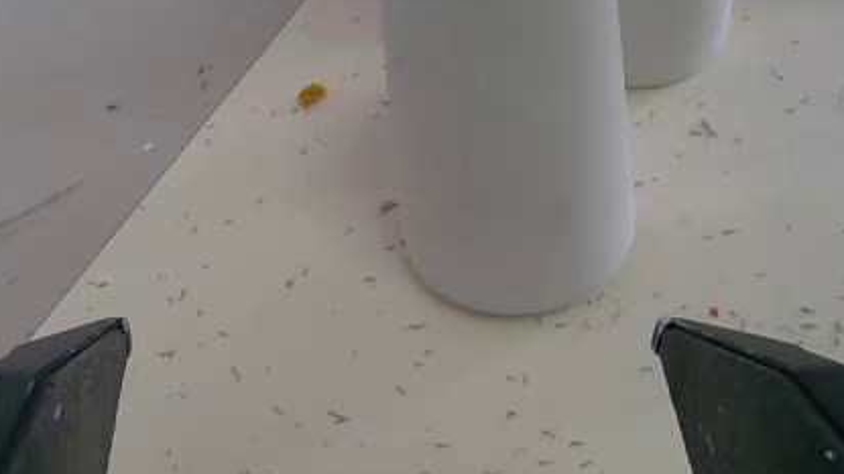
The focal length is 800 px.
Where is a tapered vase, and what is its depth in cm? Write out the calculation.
Pixel: (505, 82)
Opposite edges: (388, 79), (621, 57)
Size in pixels = √((621 - 388)² + (79 - 57)²) = 234 px
Actual size ≈ 6.5 cm
Depth = focal length × actual size / size in pixels = 800 × 6.5 / 234 = 22.2 cm
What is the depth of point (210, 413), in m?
0.289
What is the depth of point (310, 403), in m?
0.281
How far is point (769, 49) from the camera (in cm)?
32.7
